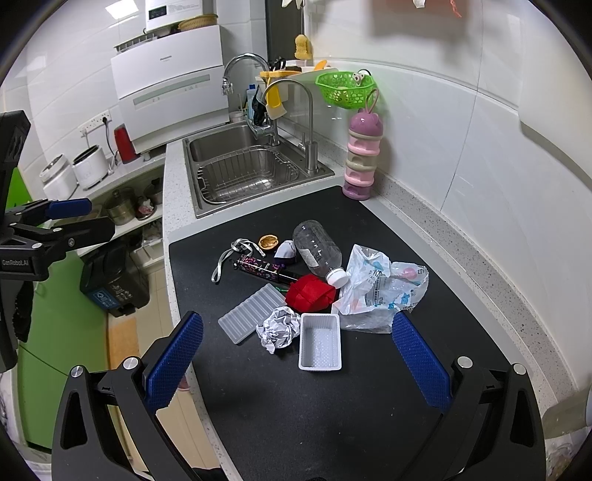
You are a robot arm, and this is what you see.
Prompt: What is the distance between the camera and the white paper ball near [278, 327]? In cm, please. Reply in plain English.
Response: Along the camera's viewing axis, the white paper ball near [278, 327] is 28.2 centimetres out.

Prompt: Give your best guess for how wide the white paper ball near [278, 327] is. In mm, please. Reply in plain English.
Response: To fit around the white paper ball near [278, 327], the fingers should spread 64 millimetres.

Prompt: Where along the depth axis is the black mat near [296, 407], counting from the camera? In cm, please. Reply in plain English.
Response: The camera sees the black mat near [296, 407] at a depth of 24.6 centimetres.

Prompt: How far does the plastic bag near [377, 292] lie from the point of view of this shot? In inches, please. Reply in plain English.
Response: Relative to the camera, the plastic bag near [377, 292] sits at a depth of 12.6 inches.

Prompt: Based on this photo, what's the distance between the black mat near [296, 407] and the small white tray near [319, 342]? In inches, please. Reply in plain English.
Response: The Euclidean distance from the black mat near [296, 407] to the small white tray near [319, 342] measures 4.0 inches.

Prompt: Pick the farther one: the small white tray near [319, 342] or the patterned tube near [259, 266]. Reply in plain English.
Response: Comparing the small white tray near [319, 342] with the patterned tube near [259, 266], the object at greater depth is the patterned tube.

